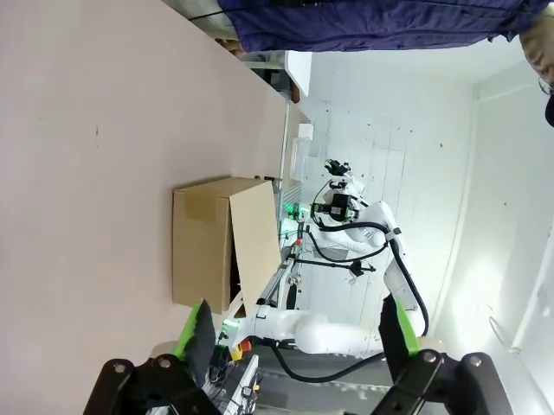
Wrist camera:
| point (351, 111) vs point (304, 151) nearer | Point (304, 151) |
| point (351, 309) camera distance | 3.63 m |
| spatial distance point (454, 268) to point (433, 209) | 0.72 m |
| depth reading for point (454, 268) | 3.09 m |
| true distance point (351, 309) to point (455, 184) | 1.91 m |
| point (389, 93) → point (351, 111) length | 0.46 m |
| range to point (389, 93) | 2.99 m |
